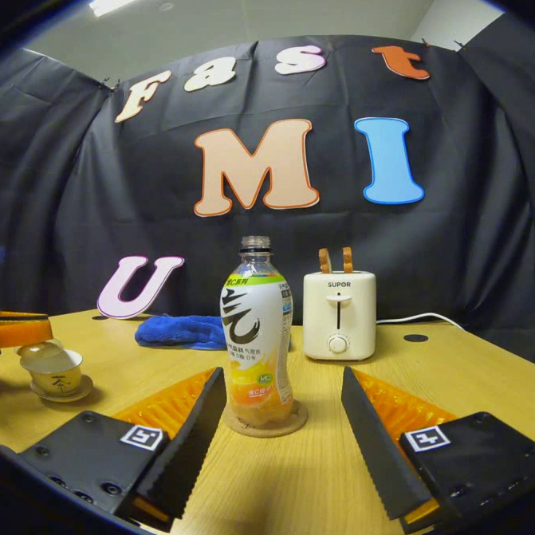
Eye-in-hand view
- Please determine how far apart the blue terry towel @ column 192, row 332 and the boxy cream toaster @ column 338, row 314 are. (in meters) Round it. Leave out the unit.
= 0.29
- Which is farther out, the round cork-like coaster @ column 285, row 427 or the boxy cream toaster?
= boxy cream toaster
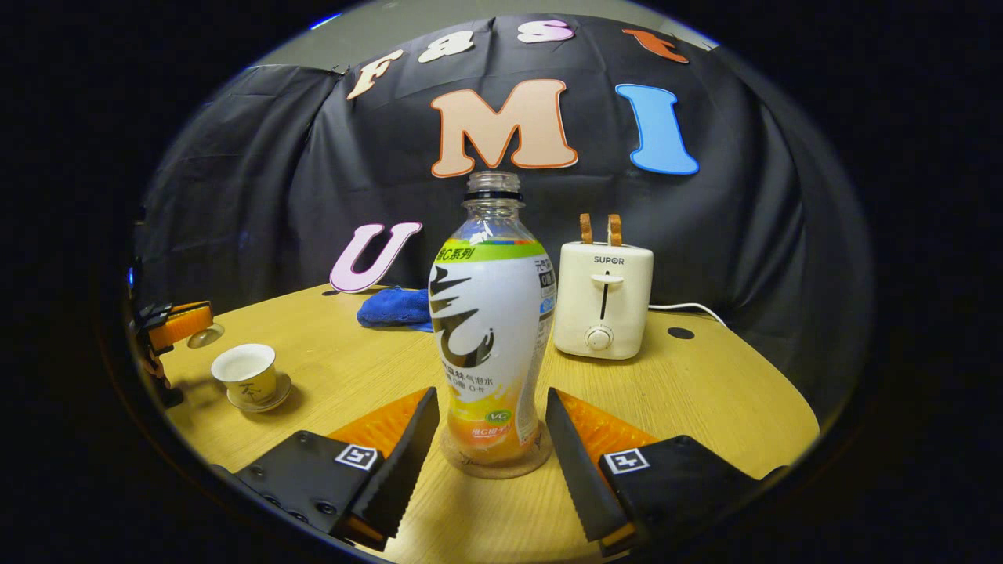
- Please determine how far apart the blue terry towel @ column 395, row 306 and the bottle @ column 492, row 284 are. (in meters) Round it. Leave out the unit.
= 0.35
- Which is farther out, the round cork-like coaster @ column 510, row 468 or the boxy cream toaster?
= boxy cream toaster
